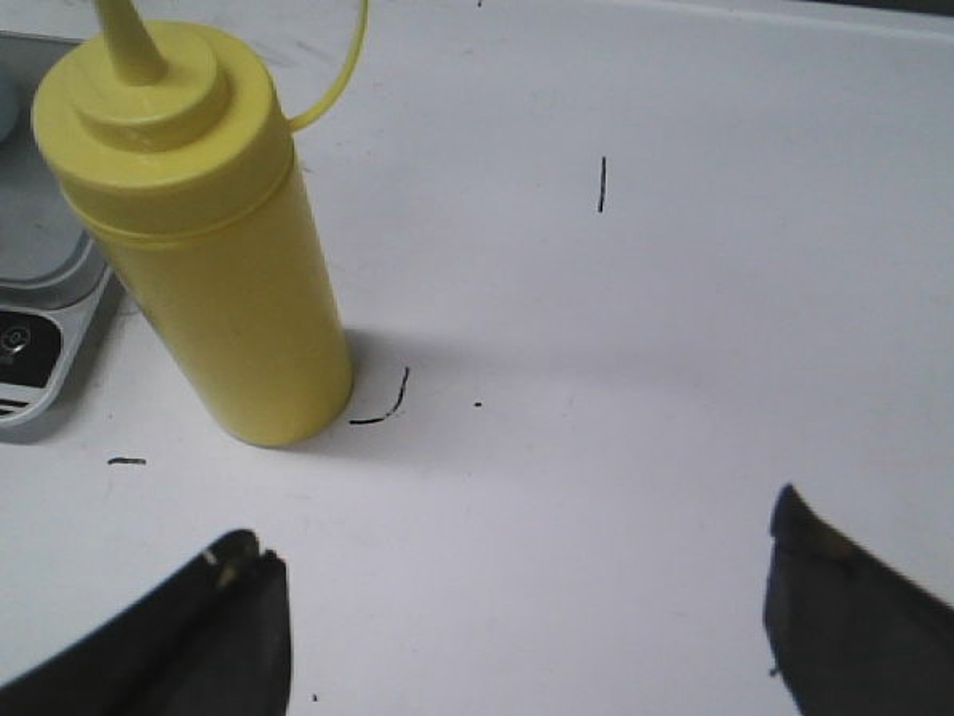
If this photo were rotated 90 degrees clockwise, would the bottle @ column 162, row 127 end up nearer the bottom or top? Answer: top
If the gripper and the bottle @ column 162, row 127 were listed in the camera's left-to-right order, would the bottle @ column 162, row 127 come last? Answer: no
